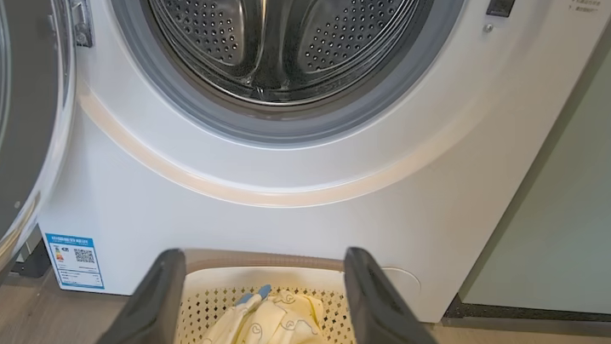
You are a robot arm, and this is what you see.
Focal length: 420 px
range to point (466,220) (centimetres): 53.3
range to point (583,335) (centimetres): 71.8
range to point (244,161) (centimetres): 49.4
